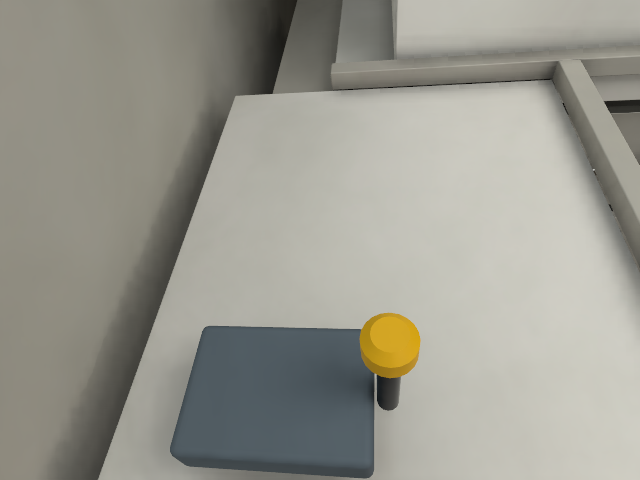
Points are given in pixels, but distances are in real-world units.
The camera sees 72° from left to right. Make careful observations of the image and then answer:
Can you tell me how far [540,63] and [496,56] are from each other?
62mm

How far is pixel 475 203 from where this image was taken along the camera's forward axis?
0.515 metres

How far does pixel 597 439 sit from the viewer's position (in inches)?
13.58

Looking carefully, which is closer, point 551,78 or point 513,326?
point 513,326

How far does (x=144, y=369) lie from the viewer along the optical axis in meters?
0.425

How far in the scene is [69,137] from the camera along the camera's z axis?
1.289ft

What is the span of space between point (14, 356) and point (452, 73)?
639 mm

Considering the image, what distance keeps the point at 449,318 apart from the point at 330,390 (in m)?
0.166

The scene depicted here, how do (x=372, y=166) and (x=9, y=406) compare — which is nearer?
(x=9, y=406)

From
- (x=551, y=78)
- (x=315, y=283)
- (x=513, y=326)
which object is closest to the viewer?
(x=513, y=326)

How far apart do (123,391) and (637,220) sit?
561 mm

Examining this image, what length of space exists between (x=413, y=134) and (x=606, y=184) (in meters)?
0.239

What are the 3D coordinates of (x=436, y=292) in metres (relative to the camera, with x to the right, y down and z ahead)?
(0.118, 0.053, 0.445)

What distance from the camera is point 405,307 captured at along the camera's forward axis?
1.436ft

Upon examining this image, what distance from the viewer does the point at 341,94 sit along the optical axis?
27.15 inches

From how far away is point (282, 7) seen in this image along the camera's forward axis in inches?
49.72

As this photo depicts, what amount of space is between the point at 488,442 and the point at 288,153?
42.3 cm

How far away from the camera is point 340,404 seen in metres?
0.305

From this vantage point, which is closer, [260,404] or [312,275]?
[260,404]

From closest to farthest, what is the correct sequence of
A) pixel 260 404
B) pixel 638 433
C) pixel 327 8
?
pixel 260 404 < pixel 638 433 < pixel 327 8

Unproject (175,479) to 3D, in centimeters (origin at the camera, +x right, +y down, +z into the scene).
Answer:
(-11.8, 19.6, 36.0)

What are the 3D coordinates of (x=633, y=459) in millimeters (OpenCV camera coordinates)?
(238, 167, 334)

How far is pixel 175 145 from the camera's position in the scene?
0.597 metres
